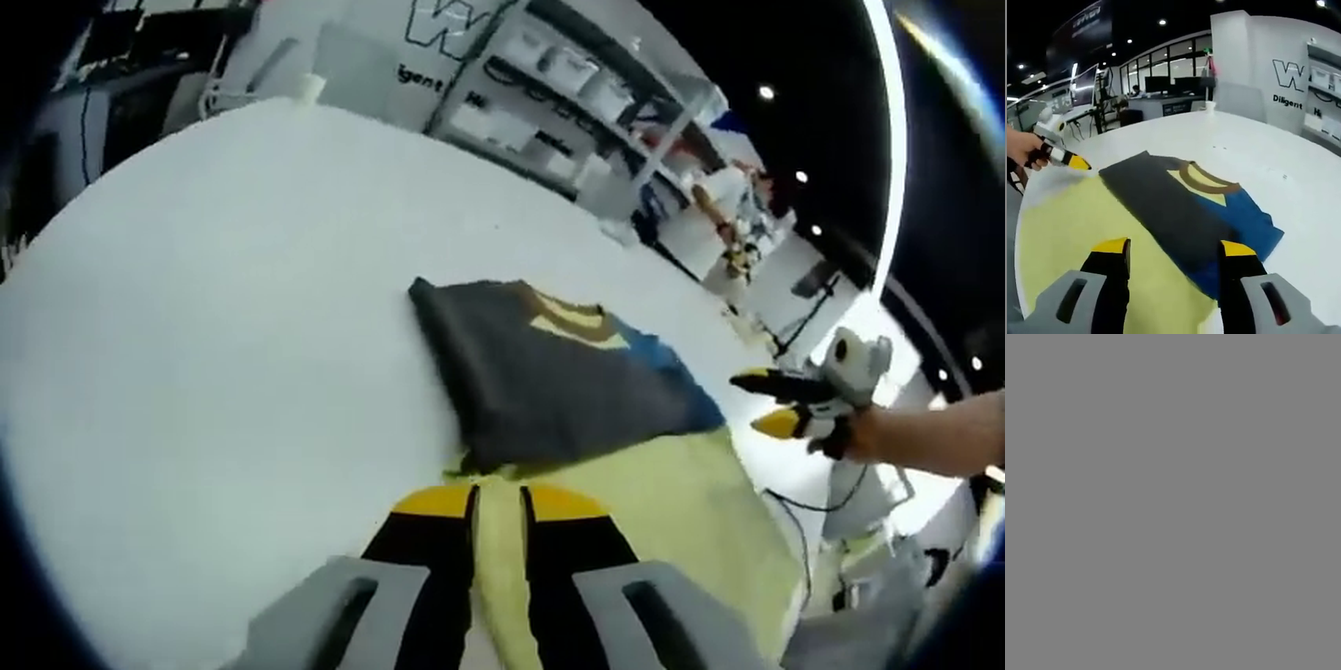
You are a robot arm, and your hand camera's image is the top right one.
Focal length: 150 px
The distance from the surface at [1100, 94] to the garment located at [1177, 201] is 127.8 inches.
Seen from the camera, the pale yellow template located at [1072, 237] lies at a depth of 6.9 inches.
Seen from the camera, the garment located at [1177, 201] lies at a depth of 9.6 inches.
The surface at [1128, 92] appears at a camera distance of 206.5 inches.
